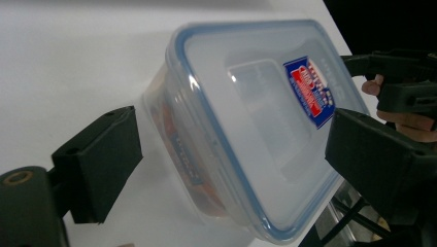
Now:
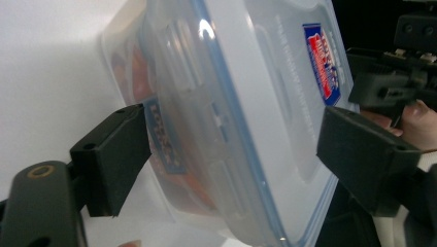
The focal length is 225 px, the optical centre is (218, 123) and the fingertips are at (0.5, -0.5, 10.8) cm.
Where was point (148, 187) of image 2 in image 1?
[182, 198]
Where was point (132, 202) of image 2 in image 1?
[170, 211]
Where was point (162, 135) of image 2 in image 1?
[185, 157]
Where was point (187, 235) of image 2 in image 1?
[215, 236]
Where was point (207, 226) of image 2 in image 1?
[231, 226]
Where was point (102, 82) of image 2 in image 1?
[146, 125]
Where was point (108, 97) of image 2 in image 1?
[151, 134]
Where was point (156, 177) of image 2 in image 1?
[186, 189]
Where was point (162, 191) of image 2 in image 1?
[192, 200]
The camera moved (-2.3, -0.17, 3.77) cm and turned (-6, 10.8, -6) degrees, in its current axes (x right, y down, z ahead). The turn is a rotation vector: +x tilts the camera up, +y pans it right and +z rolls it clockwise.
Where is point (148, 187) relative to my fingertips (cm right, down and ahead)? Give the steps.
Match in image 1: (182, 198)
Lens distortion: small
With the camera's turn undone = (182, 198) rotated by (6, -10.8, 6) degrees = (132, 169)
Disparity in y = 169 - 187 = -18 px
Pixels from centre = 169 - 123 = 46 px
Depth = (focal length × move down - pixels from centre × move ahead) / disparity = (225 × (-0.17) - 46 × 3.77) / (-18) = (-38.25 - 173.42) / (-18) = -211.67 / (-18) = 11.8 cm
Right of the camera = (x - centre x) × depth / focal length = (148 - 218) × 11.8 / 225 = -3.7 cm
Down from the camera = (y - centre y) × depth / focal length = (187 - 123) × 11.8 / 225 = 3.4 cm
From the fingertips = (right, down, depth) - fingertips = (-3.7, 3.4, 11.8) - (0.5, -0.5, 10.8) = (-4.2, 3.9, 1.0) cm
Between the fingers? no
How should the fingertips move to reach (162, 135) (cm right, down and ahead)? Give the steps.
Match in image 1: (185, 157)
Lens distortion: small
With the camera's turn undone = (185, 157) rotated by (6, -10.8, 6) degrees = (138, 128)
Disparity in x = 138 - 162 = -24 px
Pixels from centre = 138 - 218 = -80 px
Depth = (focal length × move right - pixels from centre × move ahead) / disparity = (225 × (-2.3) - (-80) × 3.77) / (-24) = (-517.5 - (-301.6)) / (-24) = -215.9 / (-24) = 9.0 cm
Right of the camera = (x - centre x) × depth / focal length = (162 - 218) × 9.0 / 225 = -2.2 cm
Down from the camera = (y - centre y) × depth / focal length = (135 - 123) × 9.0 / 225 = 0.5 cm
From the fingertips = (right, down, depth) - fingertips = (-2.2, 0.5, 9.0) - (0.5, -0.5, 10.8) = (-2.7, 1.0, -1.8) cm
Between the fingers? maybe
